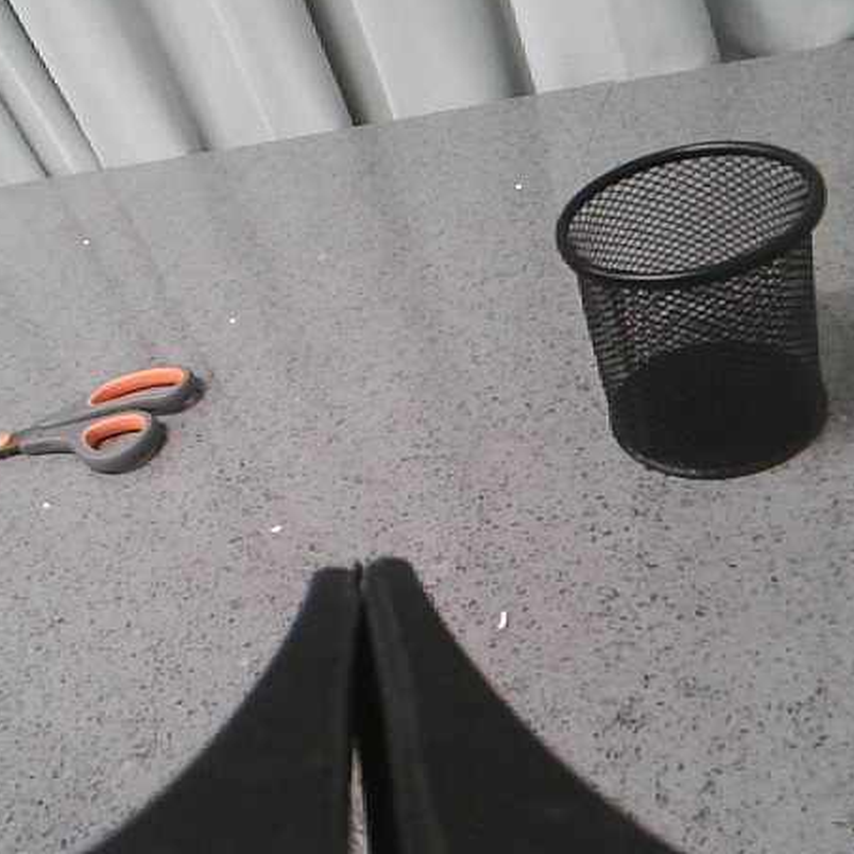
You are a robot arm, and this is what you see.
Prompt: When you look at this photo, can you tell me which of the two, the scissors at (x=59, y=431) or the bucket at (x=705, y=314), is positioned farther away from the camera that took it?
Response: It's the scissors.

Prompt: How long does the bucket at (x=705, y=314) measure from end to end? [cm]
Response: That's around 12.6 cm.

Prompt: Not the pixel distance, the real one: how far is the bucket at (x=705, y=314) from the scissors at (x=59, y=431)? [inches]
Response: It comes to 14.4 in.

